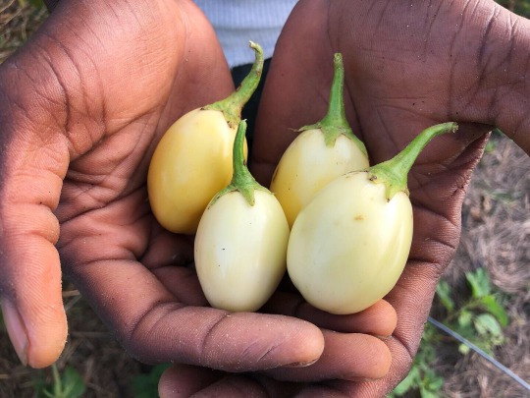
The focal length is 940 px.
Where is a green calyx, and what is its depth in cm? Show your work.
Location: (337, 111)
Endpoints: (334, 144), (336, 53)
Size in pixels = √((336 − 334)² + (144 − 53)²) = 91 px
True size ≈ 3.4 cm
Depth = focal length × true size / size in pixels = 940 × 3.4 / 91 = 35.1 cm
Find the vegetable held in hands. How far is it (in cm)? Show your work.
Location: (241, 241)
Endpoints: (238, 310), (245, 123)
Size in pixels = √((245 − 238)² + (310 − 123)²) = 187 px
True size ≈ 6.5 cm
Depth = focal length × true size / size in pixels = 940 × 6.5 / 187 = 32.7 cm
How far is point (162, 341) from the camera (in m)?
0.32
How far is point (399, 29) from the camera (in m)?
0.37
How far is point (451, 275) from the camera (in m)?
0.52
